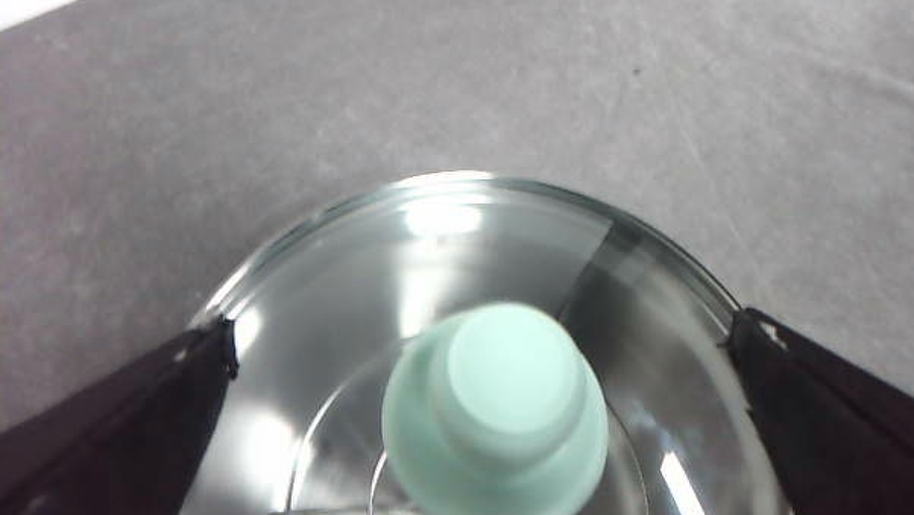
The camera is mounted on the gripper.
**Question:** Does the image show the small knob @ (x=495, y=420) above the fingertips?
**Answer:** no

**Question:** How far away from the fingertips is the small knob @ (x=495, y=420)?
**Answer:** 2 cm

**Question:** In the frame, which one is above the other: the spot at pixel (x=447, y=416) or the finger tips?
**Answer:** the finger tips

